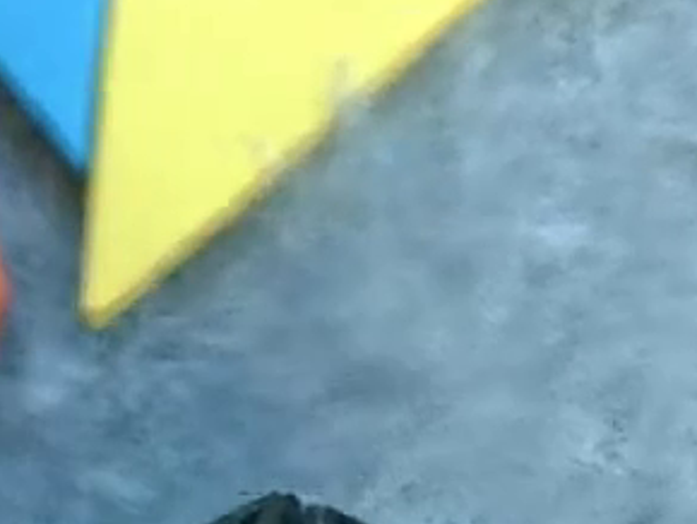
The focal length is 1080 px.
The spot at (409,481) closer than 30 cm to the lens?
A. Yes B. No
A. Yes
Depth to the spot at (409,150), please.
A. 14.3 cm B. 8.3 cm
A. 14.3 cm
What depth does the camera see the spot at (147,388) at?
A. 6.5 cm B. 13.3 cm C. 3.2 cm D. 1.5 cm
B. 13.3 cm
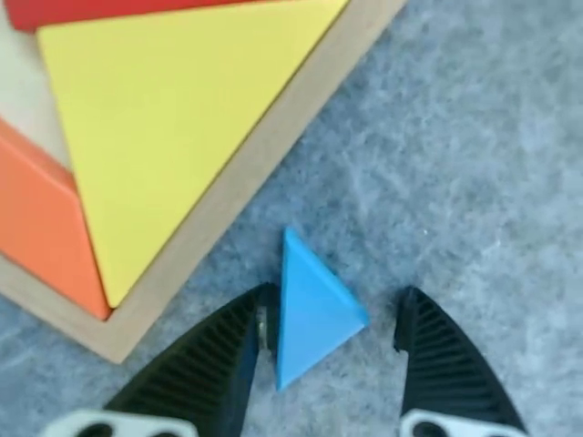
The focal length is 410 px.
The spot at (112,297) closer than 7.4 cm to the lens?
A. No B. Yes
A. No
Depth to the spot at (429,248), please.
A. 11.6 cm B. 23.1 cm
A. 11.6 cm
What depth does the camera see the spot at (67,206) at?
A. 5.7 cm B. 10.1 cm
B. 10.1 cm
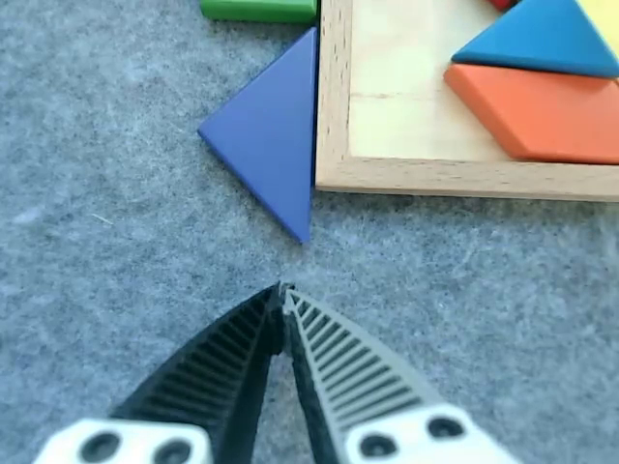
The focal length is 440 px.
The spot at (307,73) closer than 20 cm to the lens?
A. No B. Yes
B. Yes
Depth to the spot at (585,219), please.
A. 73.1 cm B. 23.8 cm C. 13.6 cm D. 41.7 cm
C. 13.6 cm
What depth does the camera see the spot at (257,235) at?
A. 23.9 cm B. 13.4 cm C. 7.6 cm
B. 13.4 cm
